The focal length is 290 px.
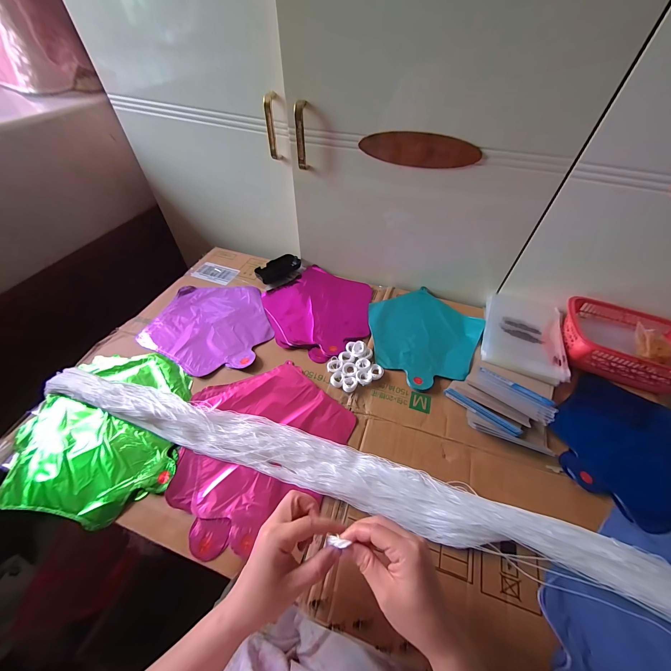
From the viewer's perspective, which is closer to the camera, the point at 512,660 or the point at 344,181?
the point at 512,660

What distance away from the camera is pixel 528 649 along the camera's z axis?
12.03 inches

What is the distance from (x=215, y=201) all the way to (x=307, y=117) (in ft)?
1.837

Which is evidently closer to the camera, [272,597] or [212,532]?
[272,597]

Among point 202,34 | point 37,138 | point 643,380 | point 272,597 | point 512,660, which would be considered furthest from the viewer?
point 202,34

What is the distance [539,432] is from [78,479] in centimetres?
68.1

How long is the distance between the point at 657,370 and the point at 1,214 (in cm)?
142.7

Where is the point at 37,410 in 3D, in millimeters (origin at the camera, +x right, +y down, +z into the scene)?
(-495, 124, 475)

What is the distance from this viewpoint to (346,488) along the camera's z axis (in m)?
0.380

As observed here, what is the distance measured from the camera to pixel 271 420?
448mm

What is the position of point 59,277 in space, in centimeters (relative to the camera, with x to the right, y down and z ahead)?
(-75.3, -15.9, 77.9)

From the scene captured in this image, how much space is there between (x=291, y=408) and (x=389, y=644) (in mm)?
293

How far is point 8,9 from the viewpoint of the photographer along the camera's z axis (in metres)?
0.706

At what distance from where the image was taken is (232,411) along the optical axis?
44.9 centimetres

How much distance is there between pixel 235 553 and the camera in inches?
13.58

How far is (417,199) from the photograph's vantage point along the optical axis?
0.658 metres

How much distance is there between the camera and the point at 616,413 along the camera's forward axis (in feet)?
1.788

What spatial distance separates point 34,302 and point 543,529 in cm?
115.2

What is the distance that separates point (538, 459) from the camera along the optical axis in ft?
1.401

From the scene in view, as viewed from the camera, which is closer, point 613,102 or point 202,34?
point 613,102

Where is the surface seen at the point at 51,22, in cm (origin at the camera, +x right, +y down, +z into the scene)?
(-74.9, -82.6, 75.4)

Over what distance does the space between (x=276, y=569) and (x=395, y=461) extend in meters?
0.217

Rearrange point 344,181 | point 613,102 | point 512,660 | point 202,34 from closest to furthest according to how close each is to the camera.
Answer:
point 512,660
point 613,102
point 344,181
point 202,34
